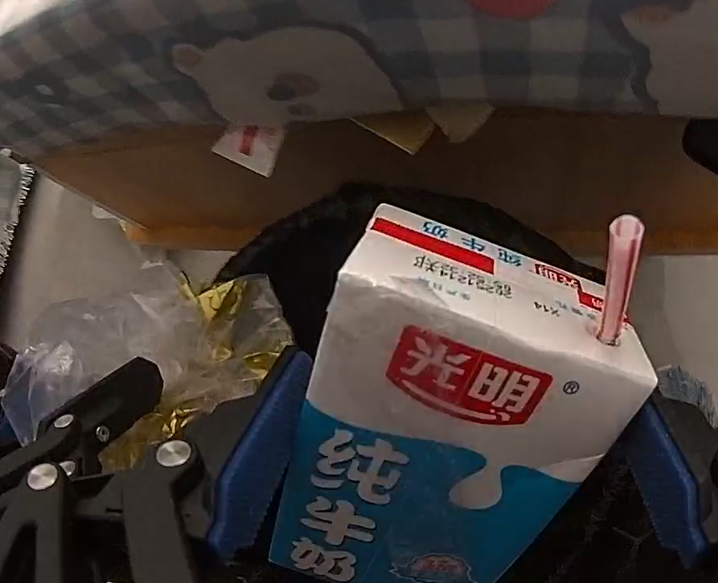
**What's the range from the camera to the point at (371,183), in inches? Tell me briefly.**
11.5 in or so.

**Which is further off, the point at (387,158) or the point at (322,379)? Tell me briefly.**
The point at (387,158), it's more distant.

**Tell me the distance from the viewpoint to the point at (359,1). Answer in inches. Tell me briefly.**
That's 4.4 in.

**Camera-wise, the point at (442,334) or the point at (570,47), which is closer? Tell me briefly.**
Closer: the point at (442,334)

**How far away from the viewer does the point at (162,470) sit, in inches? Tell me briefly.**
Approximately 3.0 in.

